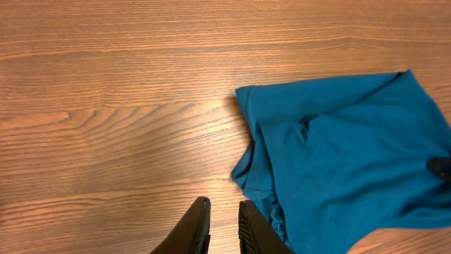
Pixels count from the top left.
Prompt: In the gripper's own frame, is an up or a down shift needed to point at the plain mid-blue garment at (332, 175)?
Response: down

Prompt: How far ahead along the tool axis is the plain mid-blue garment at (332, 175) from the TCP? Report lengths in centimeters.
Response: 23.6 centimeters

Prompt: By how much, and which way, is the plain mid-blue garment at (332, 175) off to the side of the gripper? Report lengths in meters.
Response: 0.178 meters to the right

